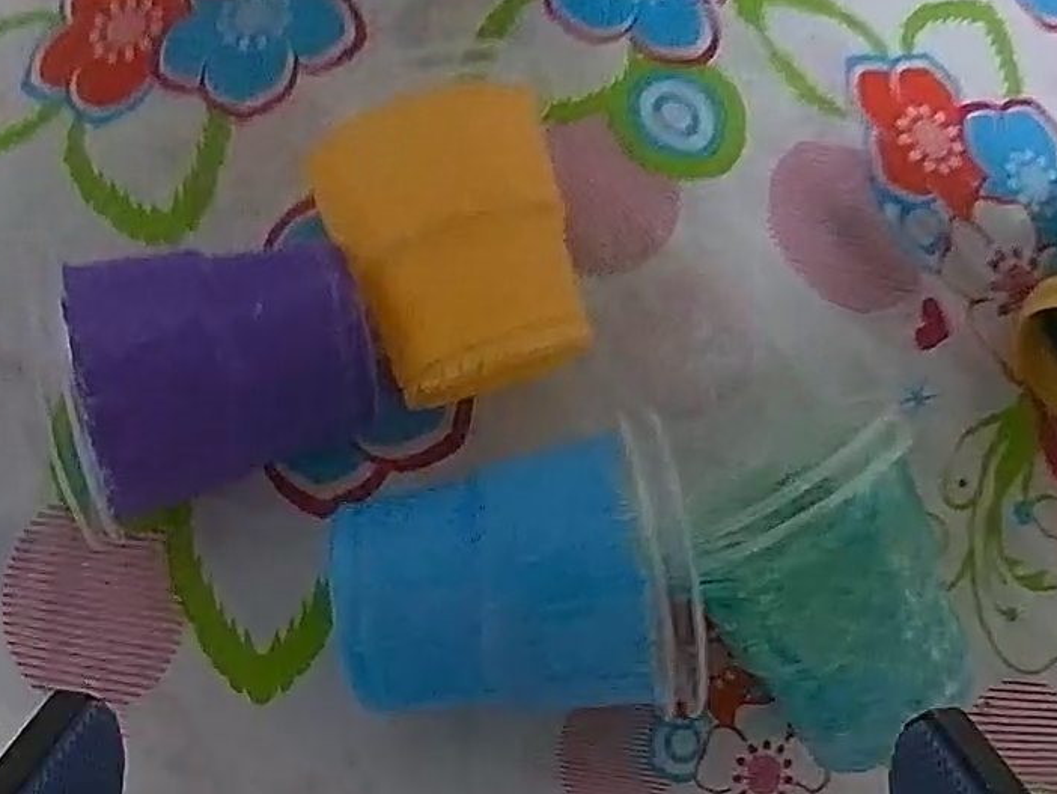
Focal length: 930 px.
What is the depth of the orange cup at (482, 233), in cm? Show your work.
Physical span ≈ 5.6 cm
Opposite edges: (353, 270), (563, 211)
Apparent span = √((563 − 353)² + (270 − 211)²) = 218 px
Depth = focal length × physical span / apparent span = 930 × 5.6 / 218 = 23.9 cm
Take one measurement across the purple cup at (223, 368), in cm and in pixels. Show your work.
Physical span ≈ 5.5 cm
Opposite edges: (202, 255), (244, 476)
Apparent span = √((244 − 202)² + (476 − 255)²) = 225 px
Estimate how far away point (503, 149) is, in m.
0.224
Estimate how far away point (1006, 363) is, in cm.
28.8
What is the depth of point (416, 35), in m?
0.301
